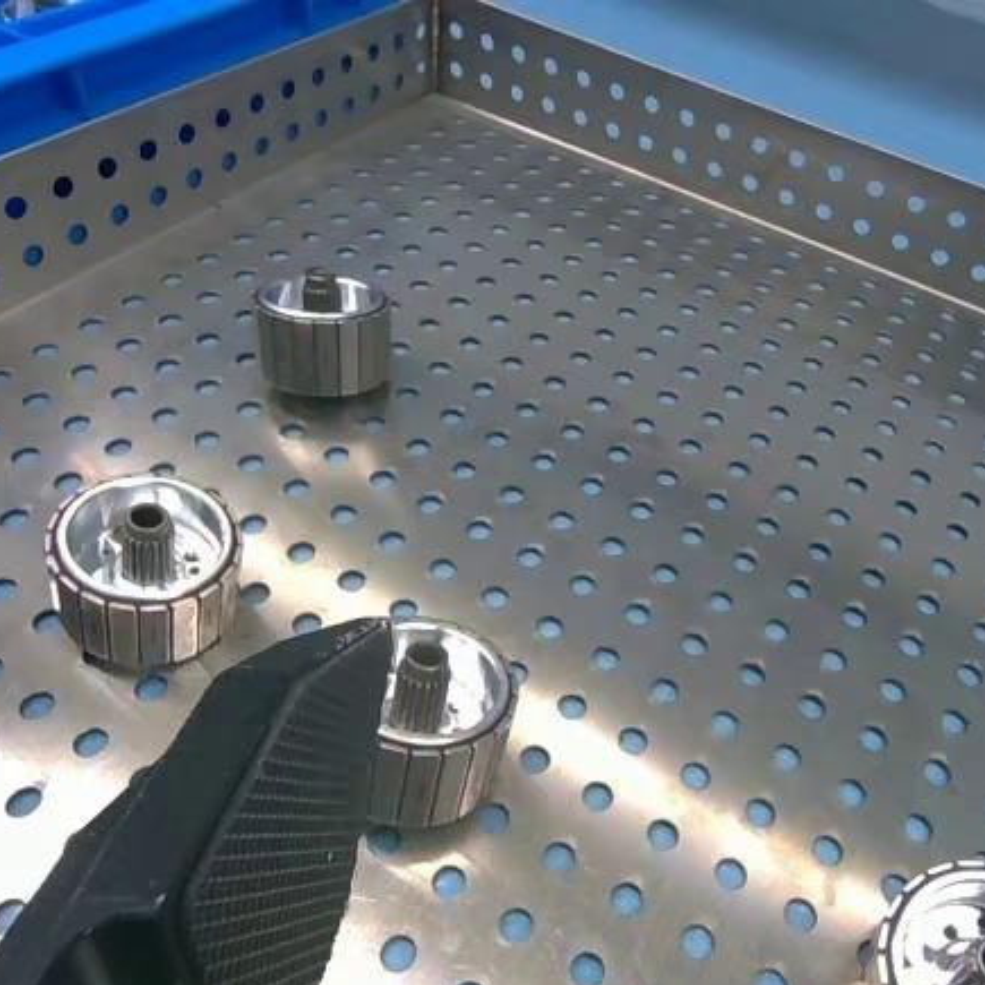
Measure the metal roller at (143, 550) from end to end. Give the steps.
Physical size ≈ 4.7 cm
Edges: (143, 476), (143, 666)
Size in the image = 666 − 476 = 190 px
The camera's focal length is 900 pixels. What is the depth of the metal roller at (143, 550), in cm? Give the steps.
Depth = focal length × physical size ÷ size in the image = 900 × 4.7 ÷ 190 = 22.3 cm
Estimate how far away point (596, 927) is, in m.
0.191
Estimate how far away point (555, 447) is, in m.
0.285
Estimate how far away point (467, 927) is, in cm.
18.7
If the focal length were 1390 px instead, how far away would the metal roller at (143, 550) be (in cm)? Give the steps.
Depth = focal length × physical size ÷ size in the image = 1390 × 4.7 ÷ 190 = 34.4 cm
